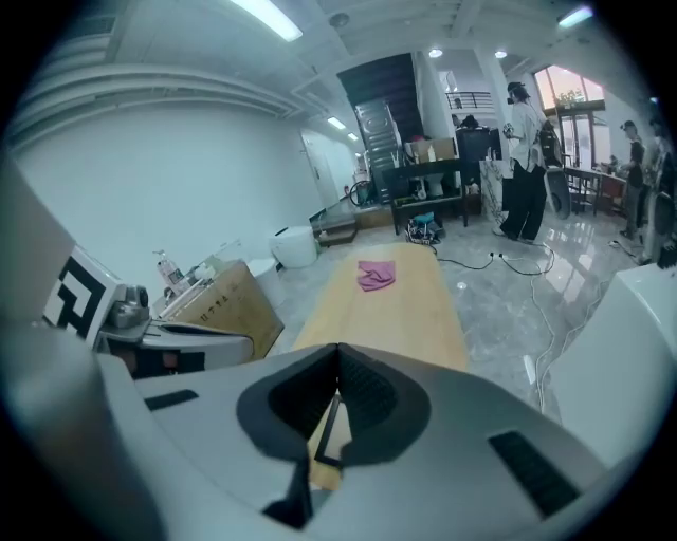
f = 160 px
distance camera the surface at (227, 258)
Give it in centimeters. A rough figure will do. 140cm
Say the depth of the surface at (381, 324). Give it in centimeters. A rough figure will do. 46cm
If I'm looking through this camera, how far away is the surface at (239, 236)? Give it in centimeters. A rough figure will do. 169cm
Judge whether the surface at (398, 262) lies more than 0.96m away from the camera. no
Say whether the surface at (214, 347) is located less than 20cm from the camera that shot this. yes
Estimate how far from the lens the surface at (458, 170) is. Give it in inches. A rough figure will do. 55in
